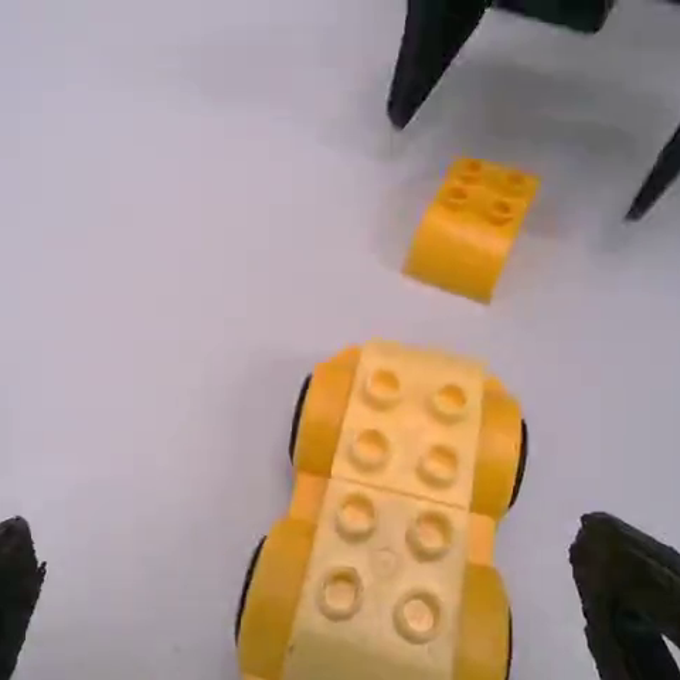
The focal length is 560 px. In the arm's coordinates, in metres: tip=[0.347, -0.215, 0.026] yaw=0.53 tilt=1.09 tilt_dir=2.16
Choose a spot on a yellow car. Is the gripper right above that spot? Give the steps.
Yellow car: pixel (391, 523)
Going straight down, the gripper lands at: (319, 580)
Offset right in the picture ≈ 0.016 m
Offset up in the picture ≈ 0.011 m
Picture right, in the arm's axes = (cos(yaw), sin(yaw)) = (cos(0.53), sin(0.53)) = (0.863, 0.506)
Picture up, in the arm's axes = (-sin(yaw), cos(yaw)) = (-0.506, 0.863)
Move = offset right × picture right + offset up × picture up = 0.016 × (0.863, 0.506) + 0.011 × (-0.506, 0.863) = (0.008, 0.018) m
Goal = tip + move = (0.347, -0.215) + (0.008, 0.018) = (0.355, -0.197) m
Length of the move = √(0.008² + 0.018²) = 0.01970 m
Lined up (within 0.02 m)? 0.01970 < 0.02, so yes
